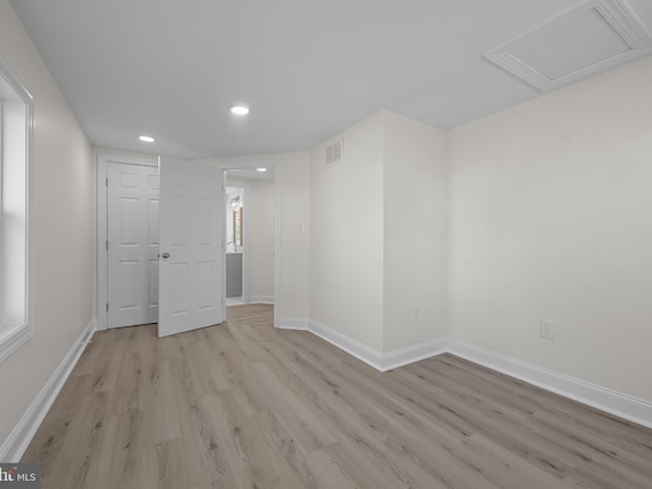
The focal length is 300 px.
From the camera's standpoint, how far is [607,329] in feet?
6.56

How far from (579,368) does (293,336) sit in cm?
256

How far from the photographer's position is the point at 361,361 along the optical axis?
2.76 metres

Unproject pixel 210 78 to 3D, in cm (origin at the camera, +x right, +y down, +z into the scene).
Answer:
(-80, -115, 209)

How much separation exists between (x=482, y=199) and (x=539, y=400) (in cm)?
163

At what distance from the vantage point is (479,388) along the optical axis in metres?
2.25

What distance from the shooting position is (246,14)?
1514 millimetres

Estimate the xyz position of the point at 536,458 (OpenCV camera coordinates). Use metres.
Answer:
(1.08, 1.09, 1.52)

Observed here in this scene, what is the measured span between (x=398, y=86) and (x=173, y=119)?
6.57 ft

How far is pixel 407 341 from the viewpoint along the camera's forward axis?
276cm

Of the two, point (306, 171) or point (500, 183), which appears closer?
point (500, 183)

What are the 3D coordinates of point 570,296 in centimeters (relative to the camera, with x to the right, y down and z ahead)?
(178, 38, 218)

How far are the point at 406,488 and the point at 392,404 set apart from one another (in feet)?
2.31

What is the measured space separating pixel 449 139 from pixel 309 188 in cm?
165

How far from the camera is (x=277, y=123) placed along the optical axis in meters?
2.87

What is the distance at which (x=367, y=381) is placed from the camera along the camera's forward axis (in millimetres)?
2359

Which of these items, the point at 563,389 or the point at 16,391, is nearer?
the point at 16,391

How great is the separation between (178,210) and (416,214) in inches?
106

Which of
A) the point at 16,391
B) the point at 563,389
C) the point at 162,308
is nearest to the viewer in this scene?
the point at 16,391

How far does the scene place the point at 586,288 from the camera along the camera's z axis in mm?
2100

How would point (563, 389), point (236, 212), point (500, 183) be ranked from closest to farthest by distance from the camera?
point (563, 389) → point (500, 183) → point (236, 212)

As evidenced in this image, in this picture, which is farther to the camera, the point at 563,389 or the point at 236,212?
the point at 236,212

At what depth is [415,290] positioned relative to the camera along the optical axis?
2.81 meters
